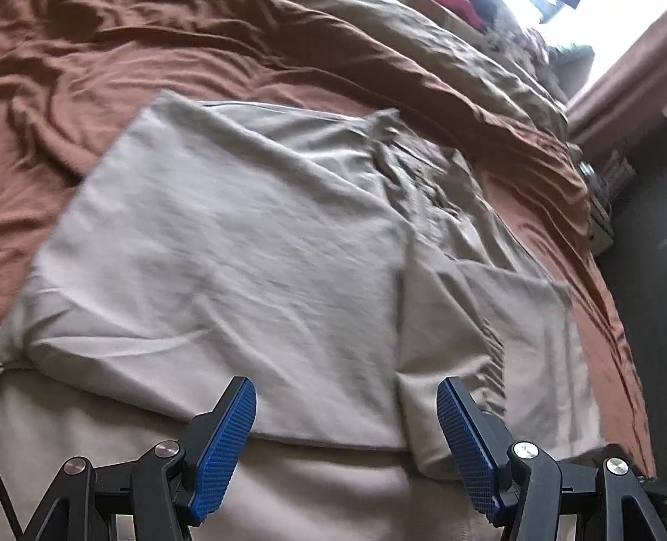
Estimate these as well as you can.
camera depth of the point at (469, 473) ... 3.0 inches
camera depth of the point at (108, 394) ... 5.6 inches
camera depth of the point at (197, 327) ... 7.6 inches
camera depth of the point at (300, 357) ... 8.4 inches
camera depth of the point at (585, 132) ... 45.4 inches
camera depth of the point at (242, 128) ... 11.9 inches
